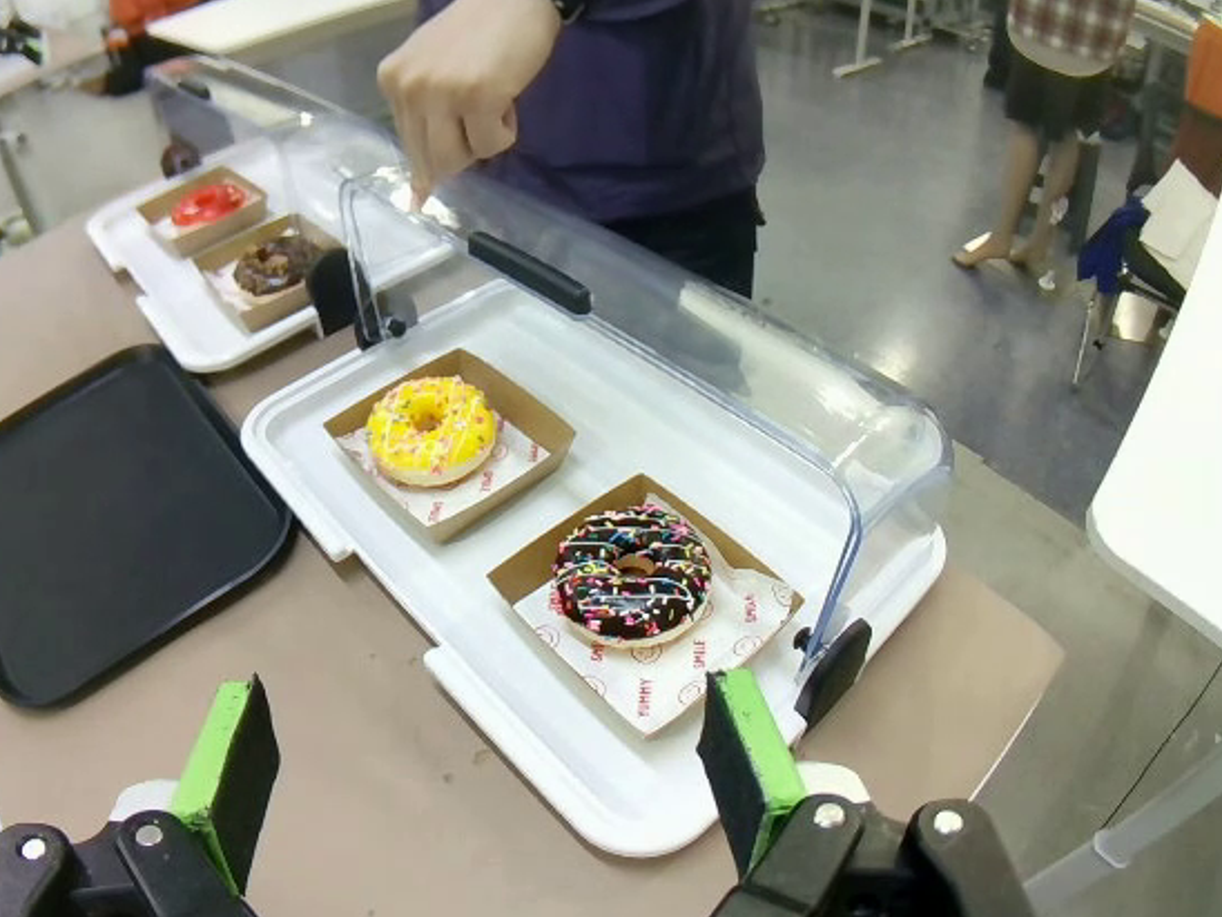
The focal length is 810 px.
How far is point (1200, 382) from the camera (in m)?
0.597
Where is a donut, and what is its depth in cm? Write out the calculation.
Location: (634, 567)
Endpoints: (557, 592), (708, 562)
Apparent size = sqrt((708 - 557)^2 + (592 - 562)^2) = 154 px
Actual size ≈ 9.0 cm
Depth = focal length * actual size / apparent size = 810 * 9.0 / 154 = 47.3 cm
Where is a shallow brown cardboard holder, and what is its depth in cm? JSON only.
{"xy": [516, 404], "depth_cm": 59.7}
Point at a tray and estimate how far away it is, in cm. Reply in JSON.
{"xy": [108, 512], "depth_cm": 57.6}
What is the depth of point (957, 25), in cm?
382.7
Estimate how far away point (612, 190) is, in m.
0.786
